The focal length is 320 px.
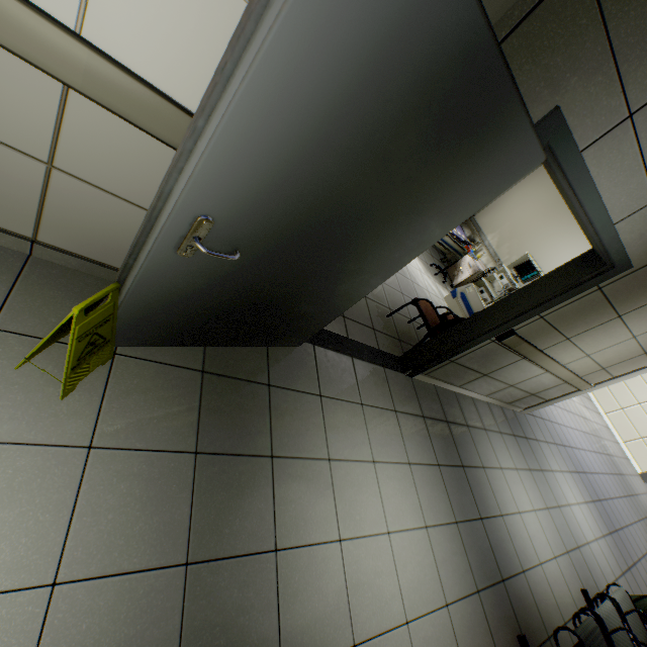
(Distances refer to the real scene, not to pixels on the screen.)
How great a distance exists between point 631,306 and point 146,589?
438 centimetres

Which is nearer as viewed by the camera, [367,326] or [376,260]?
[376,260]

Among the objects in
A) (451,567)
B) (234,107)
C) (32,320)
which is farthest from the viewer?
(451,567)

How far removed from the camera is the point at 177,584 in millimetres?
1456

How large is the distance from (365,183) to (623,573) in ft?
24.6

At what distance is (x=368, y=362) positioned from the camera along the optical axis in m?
3.40

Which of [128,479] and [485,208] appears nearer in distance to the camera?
[128,479]

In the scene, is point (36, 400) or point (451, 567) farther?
point (451, 567)

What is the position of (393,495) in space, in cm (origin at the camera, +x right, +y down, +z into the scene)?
(57, 141, 264)

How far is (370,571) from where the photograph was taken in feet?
7.03

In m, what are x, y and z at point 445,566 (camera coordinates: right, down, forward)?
(0.99, 1.97, 2.62)

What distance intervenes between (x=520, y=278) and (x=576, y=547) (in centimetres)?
421

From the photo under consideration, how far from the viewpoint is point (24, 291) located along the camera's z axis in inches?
64.8

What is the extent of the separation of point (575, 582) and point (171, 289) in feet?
18.3

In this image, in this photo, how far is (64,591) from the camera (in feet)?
4.02

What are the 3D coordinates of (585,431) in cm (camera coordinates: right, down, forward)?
(696, 286, 859)

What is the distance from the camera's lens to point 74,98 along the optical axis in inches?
48.5

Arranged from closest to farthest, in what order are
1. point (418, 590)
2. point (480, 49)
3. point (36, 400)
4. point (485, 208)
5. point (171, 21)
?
point (480, 49) < point (171, 21) < point (36, 400) < point (418, 590) < point (485, 208)

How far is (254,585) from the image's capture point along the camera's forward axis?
5.43 ft

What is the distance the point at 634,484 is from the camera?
9.20 m

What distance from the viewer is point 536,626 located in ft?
9.86

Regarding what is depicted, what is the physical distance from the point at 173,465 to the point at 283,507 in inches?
28.3

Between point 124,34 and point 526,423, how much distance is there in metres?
6.88
